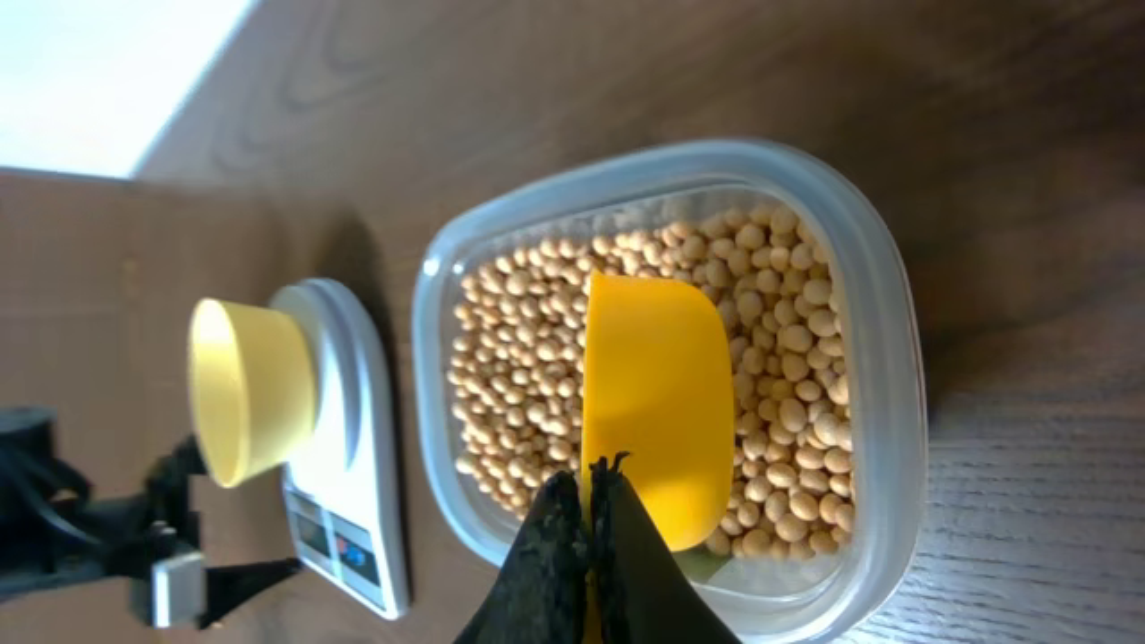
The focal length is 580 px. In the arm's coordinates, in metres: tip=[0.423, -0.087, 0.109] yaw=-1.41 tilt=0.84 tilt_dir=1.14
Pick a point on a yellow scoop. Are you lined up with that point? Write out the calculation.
Yellow scoop: pixel (661, 394)
Going straight down, the gripper lands at: (764, 456)
Offset right in the image ≈ 0.001 m
Offset up in the image ≈ 0.020 m
Image right, in the arm's axes = (cos(yaw), sin(yaw)) = (cos(-1.41), sin(-1.41)) = (0.160, -0.987)
Image up, in the arm's axes = (-sin(yaw), cos(yaw)) = (0.987, 0.160)
Move = offset right × image right + offset up × image up = 0.001 × (0.160, -0.987) + 0.020 × (0.987, 0.160) = (0.020, 0.002) m
Target = tip + move = (0.423, -0.087) + (0.020, 0.002) = (0.443, -0.085) m
Distance to move = √(0.020² + 0.002²) = 0.02010 m
Lined up (within 0.02 m)? 0.02010 ≥ 0.02, so no
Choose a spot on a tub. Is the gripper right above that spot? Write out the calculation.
Tub: pixel (888, 358)
Going straight down, the gripper lands at: (764, 456)
Offset right in the image ≈ 0.035 m
Offset up in the image ≈ 0.028 m
Image right, in the arm's axes = (cos(yaw), sin(yaw)) = (cos(-1.41), sin(-1.41)) = (0.160, -0.987)
Image up, in the arm's axes = (-sin(yaw), cos(yaw)) = (0.987, 0.160)
Move = offset right × image right + offset up × image up = 0.035 × (0.160, -0.987) + 0.028 × (0.987, 0.160) = (0.033, -0.030) m
Target = tip + move = (0.423, -0.087) + (0.033, -0.030) = (0.456, -0.117) m
Distance to move = √(0.033² + (-0.030)²) = 0.045 m
Lined up (within 0.02 m)? 0.045 ≥ 0.02, so no
